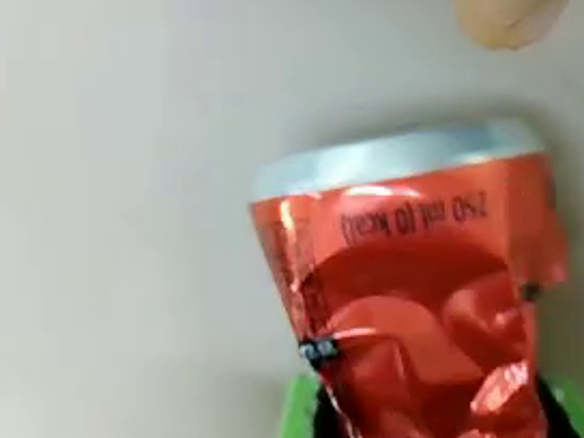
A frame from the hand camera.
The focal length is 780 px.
Compute the depth of pixel (445, 265) in camera coordinates. [inches] Roughly is fine. -> approx. 5 inches
distance from pixel (202, 228) to pixel (331, 271), in inches? Roughly is fine. -> approx. 2 inches
How far back from the lens is pixel (202, 228), in inches? Roughly is fine. -> approx. 7 inches
Answer this for the image: pixel (147, 329) closer to the camera than pixel (458, 355)? -> no
Could you estimate how far pixel (211, 327) is from the camera, in inches? Roughly is fine. -> approx. 7 inches
If you stretched a string from pixel (458, 355) straight to pixel (147, 329), how long would it be, in inches? Roughly is fine. -> approx. 3 inches
